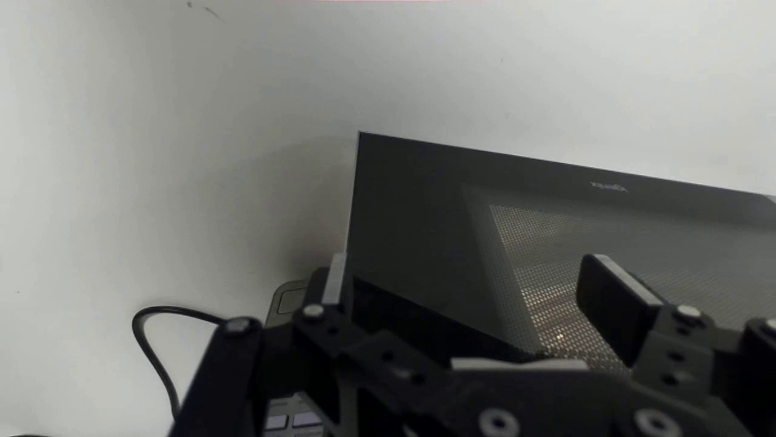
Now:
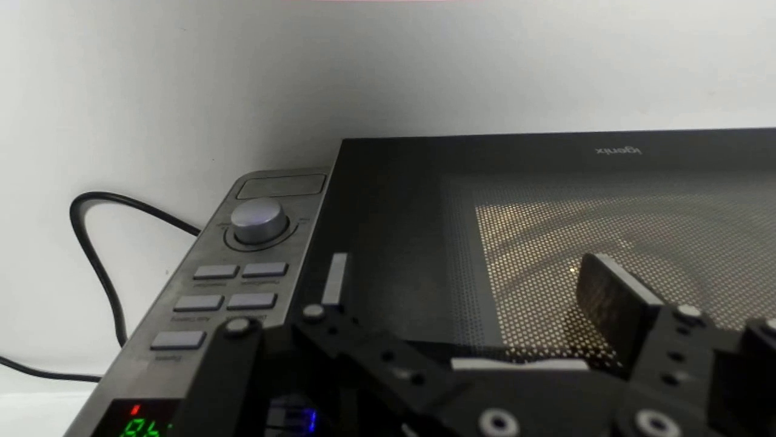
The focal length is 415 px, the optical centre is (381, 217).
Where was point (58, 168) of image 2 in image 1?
[121, 293]
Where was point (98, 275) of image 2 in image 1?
[156, 370]
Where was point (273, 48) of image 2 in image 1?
[295, 192]
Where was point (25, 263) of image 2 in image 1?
[92, 367]
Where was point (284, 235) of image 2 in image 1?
hidden
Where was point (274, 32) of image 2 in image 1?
[294, 181]
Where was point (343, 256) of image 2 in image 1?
on the gripper
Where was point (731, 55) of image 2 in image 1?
[660, 159]
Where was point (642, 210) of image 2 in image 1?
hidden
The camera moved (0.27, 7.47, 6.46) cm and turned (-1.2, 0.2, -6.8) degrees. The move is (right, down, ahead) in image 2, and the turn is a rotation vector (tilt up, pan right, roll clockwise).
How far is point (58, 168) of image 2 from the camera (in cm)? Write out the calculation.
In image 1: (121, 293)
Lens distortion: small
Without the rotation = (121, 293) rotated by (1.2, -0.2, 6.8) degrees = (113, 253)
Shift in y = 253 − 168 = 85 px
Pixels from centre = 253 − 217 = 36 px
Depth = (focal length × move down − pixels from centre × move ahead) / shift = (415 × 7.47 − 36 × 6.46) / 85 = (3100.05 − 232.56) / 85 = 2867.49 / 85 = 33.7 cm
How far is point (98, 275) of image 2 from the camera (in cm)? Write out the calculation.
In image 1: (156, 370)
Lens distortion: small
Without the rotation = (156, 370) rotated by (1.2, -0.2, 6.8) degrees = (140, 333)
Shift in y = 333 − 275 = 58 px
Pixels from centre = 333 − 217 = 116 px
Depth = (focal length × move down − pixels from centre × move ahead) / shift = (415 × 7.47 − 116 × 6.46) / 58 = (3100.05 − 749.36) / 58 = 2350.69 / 58 = 40.5 cm
